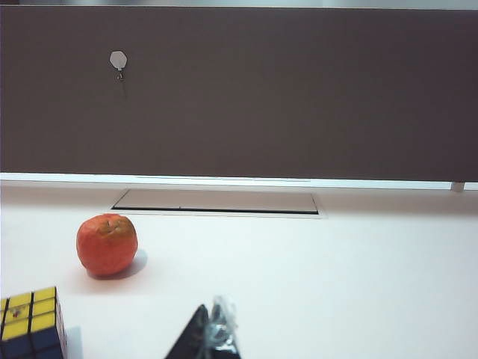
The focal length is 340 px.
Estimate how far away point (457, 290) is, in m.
0.405
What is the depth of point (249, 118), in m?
0.665
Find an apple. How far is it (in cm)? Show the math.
Position in the image: (107, 239)
Edges: (99, 215), (114, 273)
Apparent size = sqrt((114 - 99)^2 + (273 - 215)^2) = 60 px
Physical size: about 7.3 cm
Distance from the camera = focal length * physical size / apparent size = 340 * 7.3 / 60 = 41.4 cm
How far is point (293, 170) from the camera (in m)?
0.703
